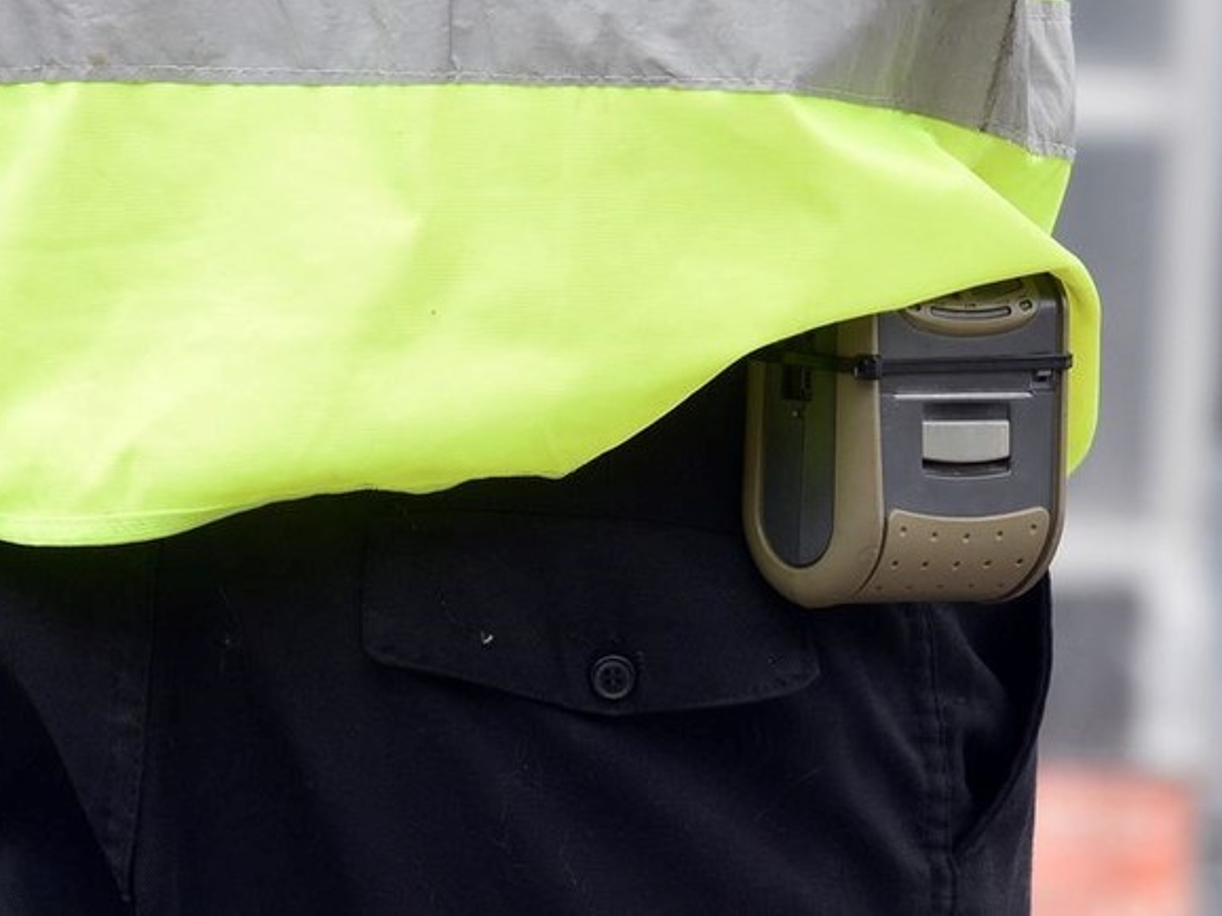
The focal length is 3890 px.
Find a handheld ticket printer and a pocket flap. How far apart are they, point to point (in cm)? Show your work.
Handheld ticket printer: pixel (910, 450), depth ≈ 126.3 cm
Pocket flap: pixel (581, 613), depth ≈ 123.5 cm
Gap across the image ≈ 11.6 cm
Depth gap = 126.3 − 123.5 = 2.8 cm
Straight-line distance = √(gap across the image² + depth gap²) = √(11.6² + 2.8²) = 11.9 cm
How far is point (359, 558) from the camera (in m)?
1.230
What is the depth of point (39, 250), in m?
1.216
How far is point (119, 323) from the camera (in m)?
1.218
